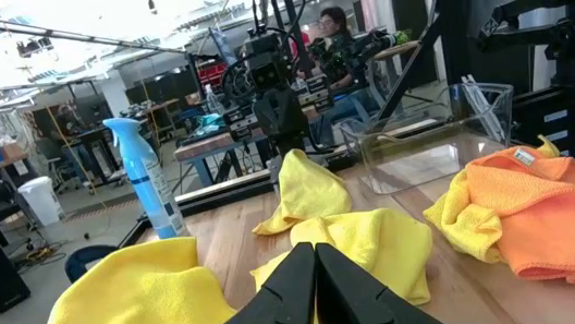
What's the depth to the cloth at (529,212) (millimeters)? Roughly is fine. Return JSON. -> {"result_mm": 328}
Sideways move to line up with the cloth at (529,212), please. I need it in millimeters. Roughly is fine. Return JSON. Count left as positive. -> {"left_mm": -220}
